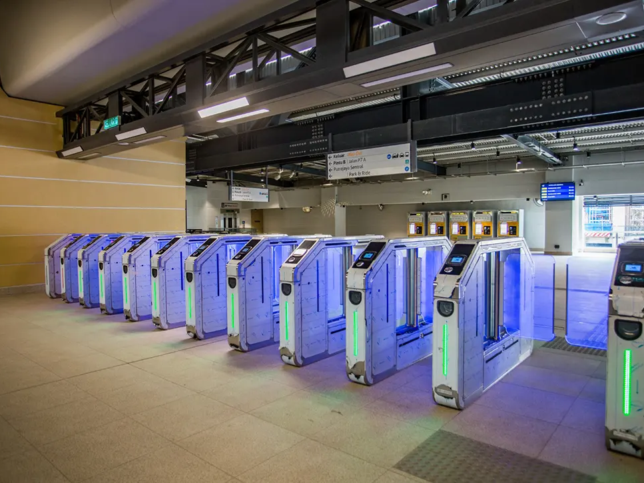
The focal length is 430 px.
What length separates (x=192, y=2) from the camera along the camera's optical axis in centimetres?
465

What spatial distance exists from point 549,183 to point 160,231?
40.4 feet

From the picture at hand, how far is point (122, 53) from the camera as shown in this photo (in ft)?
19.6

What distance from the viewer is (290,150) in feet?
27.8

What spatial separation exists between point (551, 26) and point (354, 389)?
10.7 feet

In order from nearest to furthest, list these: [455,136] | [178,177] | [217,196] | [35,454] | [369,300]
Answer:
[35,454], [369,300], [455,136], [178,177], [217,196]

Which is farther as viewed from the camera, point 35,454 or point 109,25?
point 109,25

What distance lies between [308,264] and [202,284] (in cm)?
178

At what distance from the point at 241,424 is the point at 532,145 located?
10634 millimetres

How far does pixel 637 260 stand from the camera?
293 cm

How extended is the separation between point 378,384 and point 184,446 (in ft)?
6.12

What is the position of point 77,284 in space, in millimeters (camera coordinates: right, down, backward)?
(-4766, 845, -8343)

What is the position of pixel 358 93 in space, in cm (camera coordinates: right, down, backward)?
(40, -161, -469)

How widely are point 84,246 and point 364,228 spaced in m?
14.3

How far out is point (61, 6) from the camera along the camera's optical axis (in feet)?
18.2

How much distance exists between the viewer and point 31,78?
7468 millimetres

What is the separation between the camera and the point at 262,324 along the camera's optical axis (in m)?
5.29

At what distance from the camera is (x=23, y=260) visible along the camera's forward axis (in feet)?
29.9

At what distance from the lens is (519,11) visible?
3093mm

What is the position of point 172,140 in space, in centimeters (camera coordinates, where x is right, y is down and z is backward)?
(-395, -265, -1130)

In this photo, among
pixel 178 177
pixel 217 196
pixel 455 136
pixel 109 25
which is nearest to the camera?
pixel 109 25

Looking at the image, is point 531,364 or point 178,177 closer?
point 531,364

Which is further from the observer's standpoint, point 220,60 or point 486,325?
point 220,60
